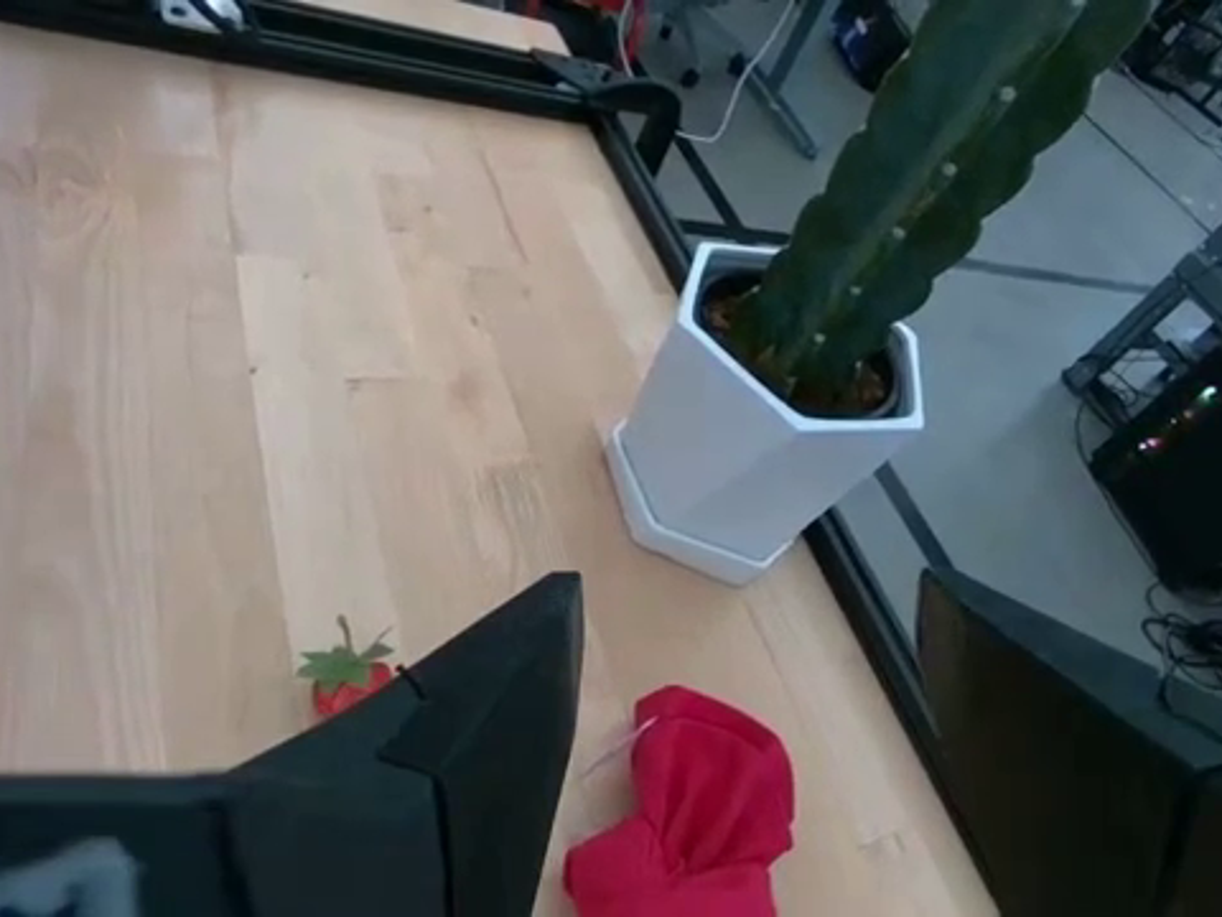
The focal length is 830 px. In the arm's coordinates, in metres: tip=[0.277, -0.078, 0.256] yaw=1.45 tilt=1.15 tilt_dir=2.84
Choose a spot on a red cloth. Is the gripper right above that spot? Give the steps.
Red cloth: at (678, 862)
Going straight down, the gripper lands: below the picture
Error right in the picture ≈ 0.084 m
Error up in the picture ≈ 0.044 m
Picture right, in the arm's axes = (cos(yaw), sin(yaw)) = (cos(1.45), sin(1.45)) = (0.121, 0.993)
Picture up, in the arm's axes = (-sin(yaw), cos(yaw)) = (-0.993, 0.121)
Move = error right × picture right + error up × picture up = 0.084 × (0.121, 0.993) + 0.044 × (-0.993, 0.121) = (-0.034, 0.089) m
Goal = tip + move = (0.277, -0.078) + (-0.034, 0.089) = (0.243, 0.011) m
Distance to move = √((-0.034)² + 0.089²) = 0.095 m
Lined up (within 0.02 m)? 0.095 ≥ 0.02, so no
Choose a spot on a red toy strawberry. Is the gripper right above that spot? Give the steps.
Red toy strawberry: at (344, 671)
Going straight down, the gripper lands: below the picture
Error right in the picture ≈ -0.057 m
Error up in the picture ≈ 0.111 m
Picture right, in the arm's axes = (cos(yaw), sin(yaw)) = (cos(1.45), sin(1.45)) = (0.121, 0.993)
Picture up, in the arm's axes = (-sin(yaw), cos(yaw)) = (-0.993, 0.121)
Move = error right × picture right + error up × picture up = -0.057 × (0.121, 0.993) + 0.111 × (-0.993, 0.121) = (-0.117, -0.043) m
Goal = tip + move = (0.277, -0.078) + (-0.117, -0.043) = (0.160, -0.121) m
Distance to move = √((-0.117)² + (-0.043)²) = 0.125 m
Lined up (within 0.02 m)? 0.125 ≥ 0.02, so no
